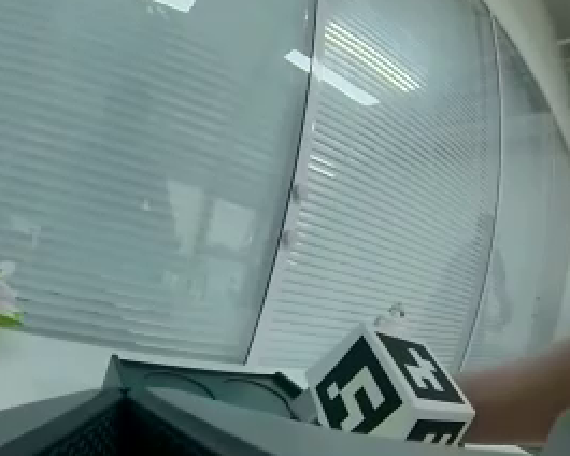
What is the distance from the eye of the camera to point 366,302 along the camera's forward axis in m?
0.923

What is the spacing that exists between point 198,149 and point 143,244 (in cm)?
20.8

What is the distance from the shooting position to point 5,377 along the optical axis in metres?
0.273

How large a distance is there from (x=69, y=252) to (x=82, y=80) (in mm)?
307

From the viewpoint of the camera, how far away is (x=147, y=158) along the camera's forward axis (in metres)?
0.531

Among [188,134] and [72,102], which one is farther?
[188,134]

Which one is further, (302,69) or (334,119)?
(334,119)

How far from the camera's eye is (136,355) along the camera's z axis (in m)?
0.530

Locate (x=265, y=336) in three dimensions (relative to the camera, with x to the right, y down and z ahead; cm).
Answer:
(-3.3, 23.5, 71.0)

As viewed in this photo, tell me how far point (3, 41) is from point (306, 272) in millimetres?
770

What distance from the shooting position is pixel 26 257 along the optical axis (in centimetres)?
41.1

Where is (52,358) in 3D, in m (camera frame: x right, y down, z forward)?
(-0.326, 0.204, 0.375)

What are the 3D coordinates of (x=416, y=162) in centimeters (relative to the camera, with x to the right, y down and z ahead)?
(39.4, -18.8, 102.2)

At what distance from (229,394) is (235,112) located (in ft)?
1.663

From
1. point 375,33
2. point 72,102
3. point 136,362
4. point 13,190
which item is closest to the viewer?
point 136,362

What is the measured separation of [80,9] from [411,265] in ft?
3.487

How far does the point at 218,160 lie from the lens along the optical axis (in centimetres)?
61.8

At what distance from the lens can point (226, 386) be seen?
377mm

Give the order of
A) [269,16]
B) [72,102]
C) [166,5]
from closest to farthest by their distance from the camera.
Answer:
[72,102]
[166,5]
[269,16]

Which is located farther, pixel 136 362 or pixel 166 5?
pixel 166 5

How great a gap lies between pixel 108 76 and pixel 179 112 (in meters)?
0.147

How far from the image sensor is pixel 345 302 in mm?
869

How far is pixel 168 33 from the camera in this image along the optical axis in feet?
1.764
